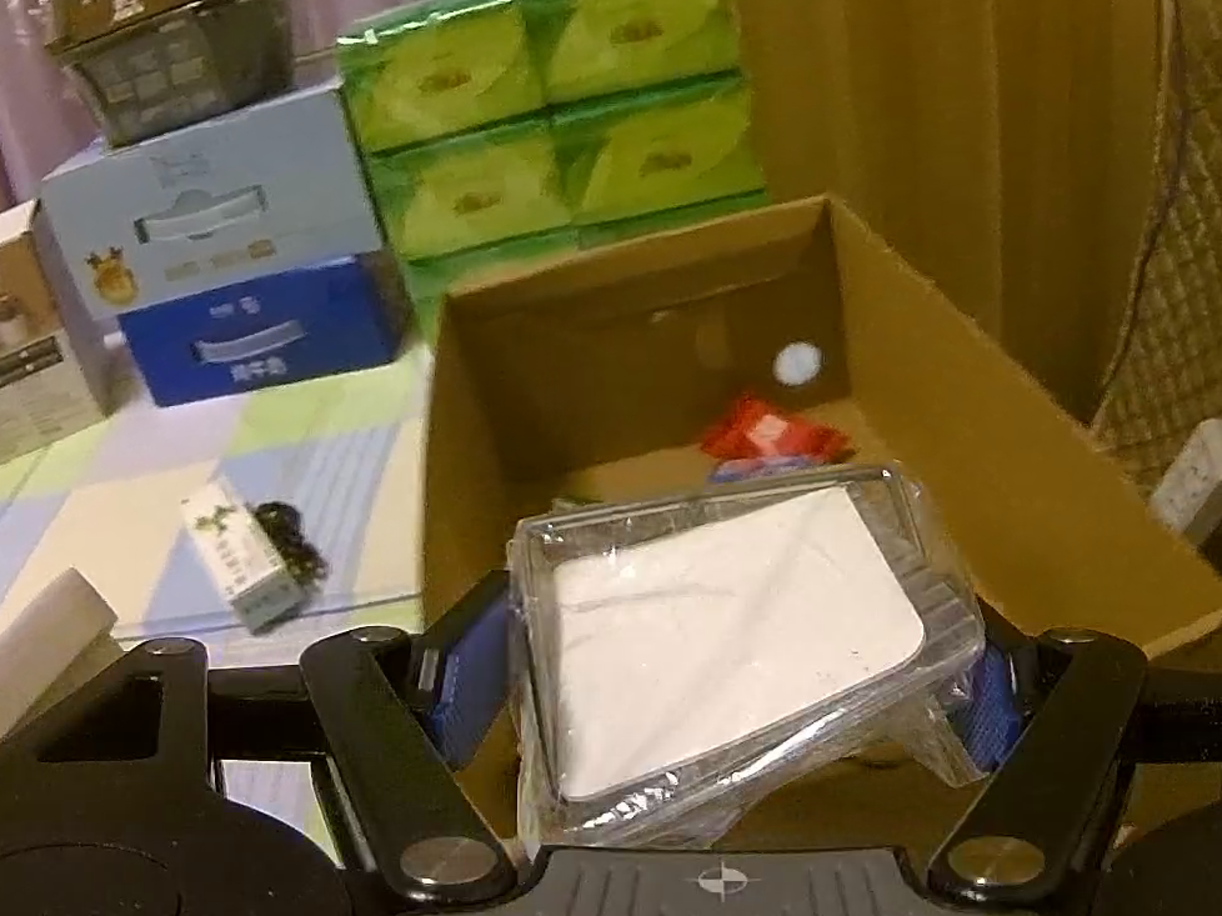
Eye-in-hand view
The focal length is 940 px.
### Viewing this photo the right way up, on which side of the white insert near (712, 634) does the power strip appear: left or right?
right

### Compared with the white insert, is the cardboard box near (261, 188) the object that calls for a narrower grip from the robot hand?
no

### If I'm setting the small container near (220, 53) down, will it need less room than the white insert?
no

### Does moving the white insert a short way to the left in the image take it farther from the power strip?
yes

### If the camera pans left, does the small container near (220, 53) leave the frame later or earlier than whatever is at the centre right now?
later

